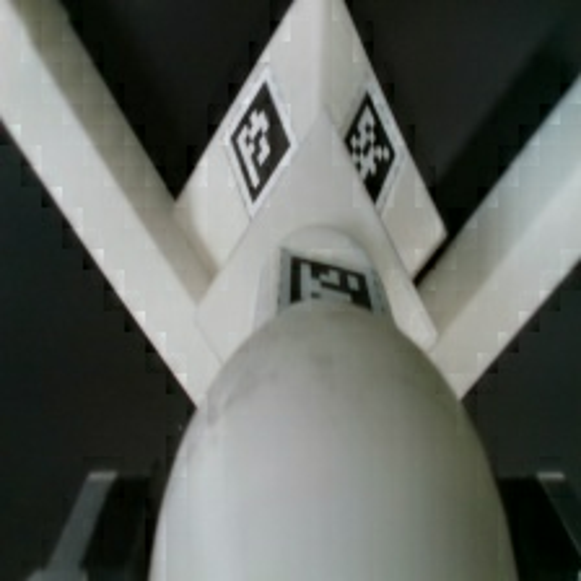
Quick one: depth of the spot at (138, 229)?
6.2 in
Depth of the spot at (24, 40) from the viewer?
5.6 in
How far does the camera sit from the spot at (27, 55)?
5.6 in
How far do you reckon the spot at (501, 201) is from the spot at (53, 509)?
9.6 in
Please report the distance between the lens and the spot at (53, 509).
9.0 in
Looking at this photo, what's the depth of the spot at (53, 206)?
7.4 in
I wonder if the spot at (501, 201) is further away from the camera than the spot at (55, 377).
no
